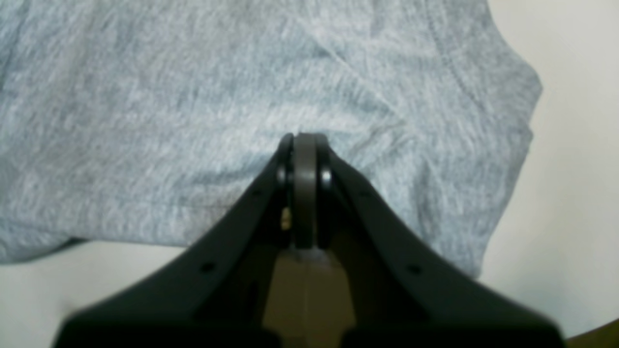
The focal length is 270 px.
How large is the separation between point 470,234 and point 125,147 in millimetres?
143

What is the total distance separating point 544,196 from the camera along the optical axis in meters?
0.120

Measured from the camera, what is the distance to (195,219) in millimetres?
103

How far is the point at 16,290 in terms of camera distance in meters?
0.113

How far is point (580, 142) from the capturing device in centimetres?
12.0

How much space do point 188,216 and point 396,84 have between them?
0.103 metres

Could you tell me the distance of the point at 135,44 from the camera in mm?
112

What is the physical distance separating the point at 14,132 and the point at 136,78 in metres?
0.051

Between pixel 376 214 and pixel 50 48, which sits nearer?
pixel 376 214

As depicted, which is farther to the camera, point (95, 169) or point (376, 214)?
point (95, 169)

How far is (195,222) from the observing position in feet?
0.337

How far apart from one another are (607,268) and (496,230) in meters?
0.060

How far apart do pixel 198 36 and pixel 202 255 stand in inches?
3.80

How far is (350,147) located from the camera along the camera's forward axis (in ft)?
0.358

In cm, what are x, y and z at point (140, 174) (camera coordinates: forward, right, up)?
(10.2, -6.6, 0.0)

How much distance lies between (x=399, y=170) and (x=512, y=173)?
5.5 centimetres

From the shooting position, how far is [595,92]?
0.392 feet

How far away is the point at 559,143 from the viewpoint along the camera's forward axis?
0.119 meters

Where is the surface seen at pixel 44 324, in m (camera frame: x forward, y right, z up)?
(0.114, -0.117, -0.066)

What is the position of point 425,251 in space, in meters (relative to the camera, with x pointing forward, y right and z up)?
(0.062, 0.027, -0.018)
